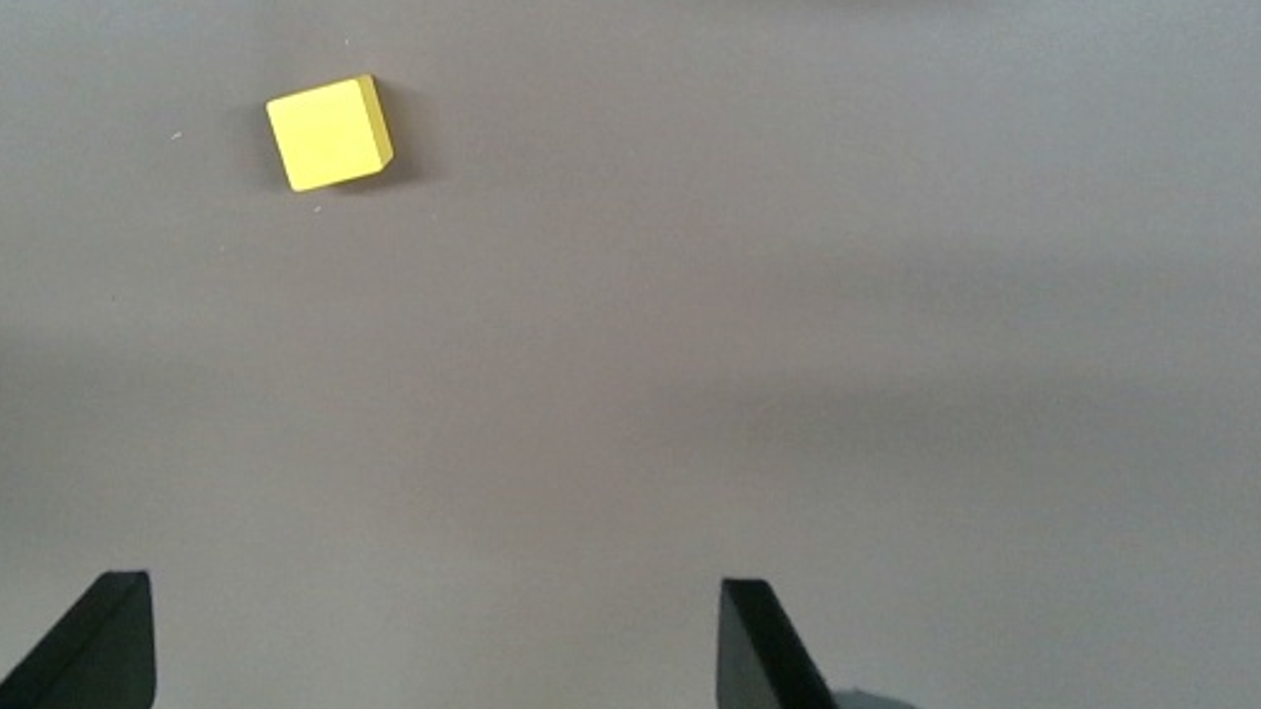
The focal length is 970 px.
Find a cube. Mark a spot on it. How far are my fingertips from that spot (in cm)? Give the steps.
Where the fingertips would meet: at (445, 603), depth ≈ 16.4 cm
Cube: at (332, 133), depth ≈ 49.5 cm
Forward = object depth - fingertip depth = 49.5 - 16.4 = 33.1 cm
Right of the fingertips ≈ -8.0 cm
Down from the fingertips ≈ -12.1 cm
Total distance = sqrt(forward^2 + right^2 + down^2) = sqrt(33.1^2 + (-8.0)^2 + (-12.1)^2) = 36.1 cm
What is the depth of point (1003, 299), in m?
0.555
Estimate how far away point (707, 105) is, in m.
0.535
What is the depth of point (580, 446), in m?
0.582
